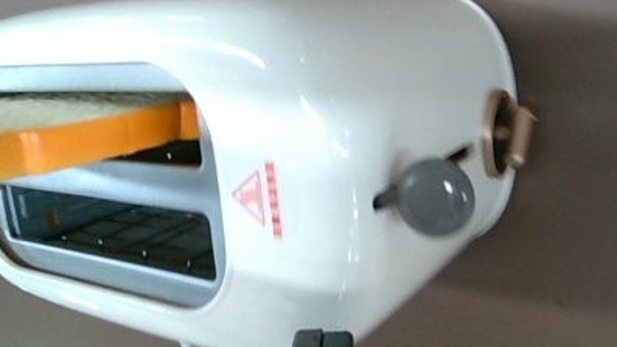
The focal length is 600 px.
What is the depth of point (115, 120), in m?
0.199
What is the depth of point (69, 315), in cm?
55.3
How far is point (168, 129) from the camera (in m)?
0.217
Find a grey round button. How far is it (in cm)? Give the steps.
Location: (434, 198)
Edge pixels: (408, 169), (463, 225)
Apparent span = √((463 − 408)² + (225 − 169)²) = 78 px
Real span ≈ 2.3 cm
Distance from the camera = focal length × real span / apparent span = 600 × 2.3 / 78 = 17.7 cm
